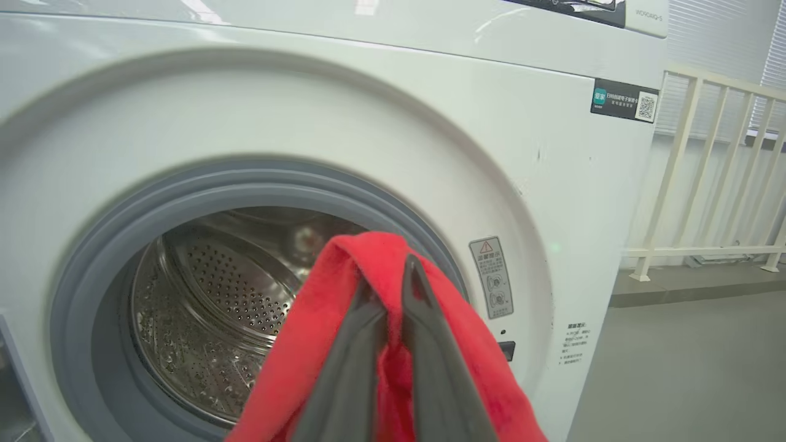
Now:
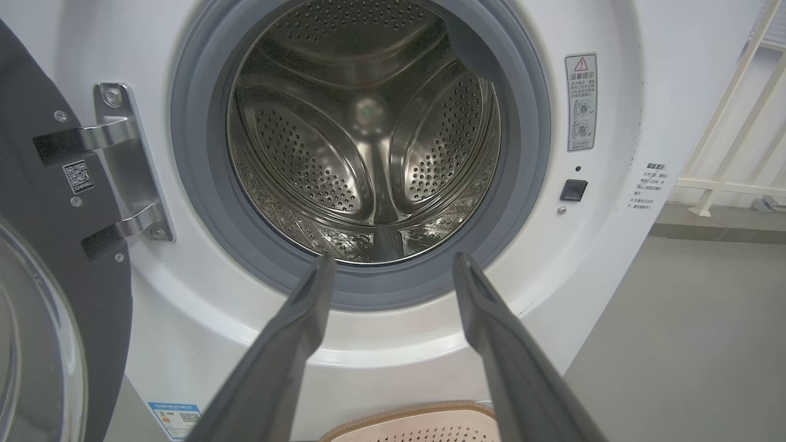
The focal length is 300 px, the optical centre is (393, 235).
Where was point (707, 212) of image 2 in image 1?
[646, 277]
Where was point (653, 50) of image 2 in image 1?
[548, 239]
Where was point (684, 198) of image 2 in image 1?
[624, 264]
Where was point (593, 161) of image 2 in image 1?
[516, 324]
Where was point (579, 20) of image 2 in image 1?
[475, 213]
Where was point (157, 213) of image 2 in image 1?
[34, 437]
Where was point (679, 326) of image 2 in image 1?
[648, 404]
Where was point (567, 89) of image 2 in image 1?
[476, 268]
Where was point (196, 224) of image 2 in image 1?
[84, 438]
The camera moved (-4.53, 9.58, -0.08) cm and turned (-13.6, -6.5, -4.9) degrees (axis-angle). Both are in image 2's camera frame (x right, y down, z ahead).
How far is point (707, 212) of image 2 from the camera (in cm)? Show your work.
Same point in image 1: (646, 277)
Lens distortion: too large to triangulate
Depth by eye ≈ 128.3 cm
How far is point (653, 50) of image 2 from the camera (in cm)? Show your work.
Same point in image 1: (548, 239)
Lens distortion: too large to triangulate
Depth by eye ≈ 20.2 cm
